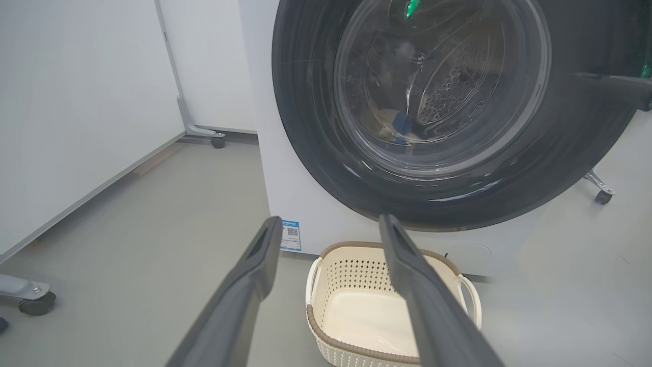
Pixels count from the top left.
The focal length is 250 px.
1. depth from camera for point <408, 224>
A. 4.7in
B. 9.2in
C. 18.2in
C
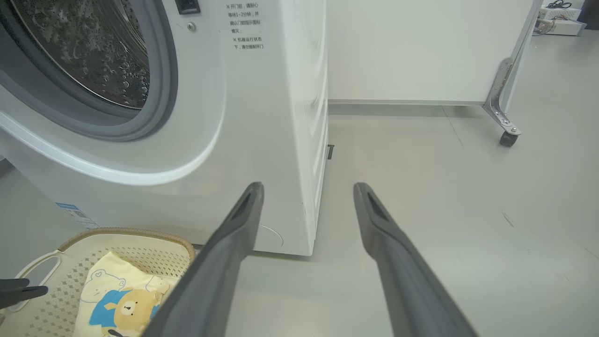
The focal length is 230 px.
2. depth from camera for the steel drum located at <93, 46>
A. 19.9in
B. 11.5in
A
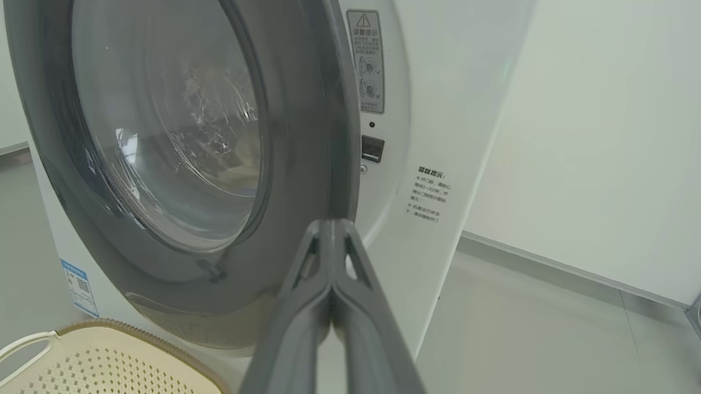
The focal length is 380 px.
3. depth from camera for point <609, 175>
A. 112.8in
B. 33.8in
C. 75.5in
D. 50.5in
B
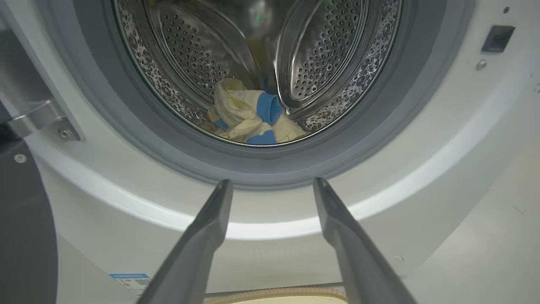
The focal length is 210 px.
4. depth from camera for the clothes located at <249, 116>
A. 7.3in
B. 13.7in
B
